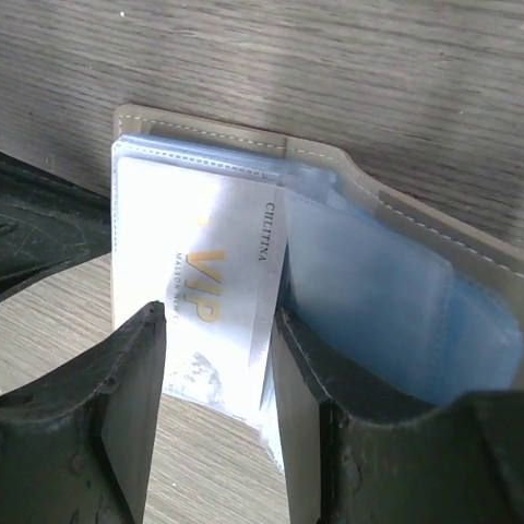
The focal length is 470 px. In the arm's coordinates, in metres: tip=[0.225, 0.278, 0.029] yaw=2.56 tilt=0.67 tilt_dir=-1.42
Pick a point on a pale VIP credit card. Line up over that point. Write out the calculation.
Pale VIP credit card: pixel (199, 240)
Spot straight below the gripper: (216, 317)
Gap right in the picture ≈ -0.006 m
Gap up in the picture ≈ 0.025 m
Picture right, in the arm's axes = (cos(yaw), sin(yaw)) = (cos(2.56), sin(2.56)) = (-0.836, 0.549)
Picture up, in the arm's axes = (-sin(yaw), cos(yaw)) = (-0.549, -0.836)
Move = gap right · picture right + gap up · picture up = -0.006 · (-0.836, 0.549) + 0.025 · (-0.549, -0.836) = (-0.009, -0.024) m
New position = tip + move = (0.225, 0.278) + (-0.009, -0.024) = (0.216, 0.254) m
Distance to move = √((-0.009)² + (-0.024)²) = 0.026 m
Lined up before moving (within 0.02 m)? 0.026 ≥ 0.02, so no
